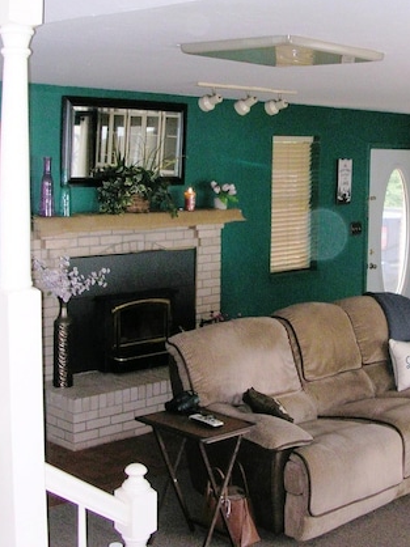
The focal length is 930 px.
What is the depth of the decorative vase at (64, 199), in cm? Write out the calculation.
Edges: (65, 185), (65, 217)
Physical size across the view ≈ 20.8 cm
Size in pixels = 217 - 185 = 32 px
Depth = focal length * physical size / size in pixels = 930 * 20.8 / 32 = 604.5 cm
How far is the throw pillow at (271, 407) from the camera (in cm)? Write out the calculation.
Edges: (242, 395), (294, 420)
Physical size across the view ≈ 30.3 cm
Size in pixels = sqrt((294 - 242)^2 + (420 - 395)^2) = 58 px
Depth = focal length * physical size / size in pixels = 930 * 30.3 / 58 = 485.8 cm
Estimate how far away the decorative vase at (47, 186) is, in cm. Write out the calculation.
Edges: (46, 156), (46, 217)
Physical size across the view ≈ 38.2 cm
Size in pixels = 217 - 156 = 61 px
Depth = focal length * physical size / size in pixels = 930 * 38.2 / 61 = 582.4 cm
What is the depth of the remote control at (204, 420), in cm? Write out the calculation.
Edges: (190, 414), (223, 426)
Physical size across the view ≈ 16.3 cm
Size in pixels = sqrt((223 - 190)^2 + (426 - 414)^2) = 35 px
Depth = focal length * physical size / size in pixels = 930 * 16.3 / 35 = 433.1 cm
